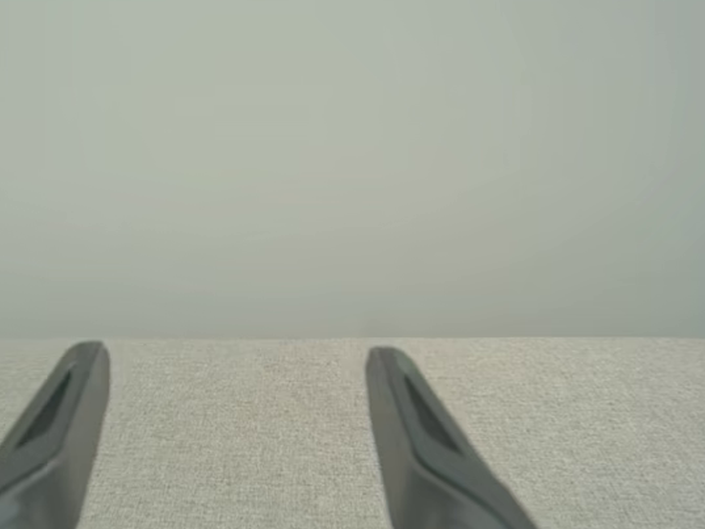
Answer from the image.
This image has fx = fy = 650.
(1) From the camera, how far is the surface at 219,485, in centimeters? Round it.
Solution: 32
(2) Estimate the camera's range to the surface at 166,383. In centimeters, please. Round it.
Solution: 41
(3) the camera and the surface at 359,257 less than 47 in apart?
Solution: Yes
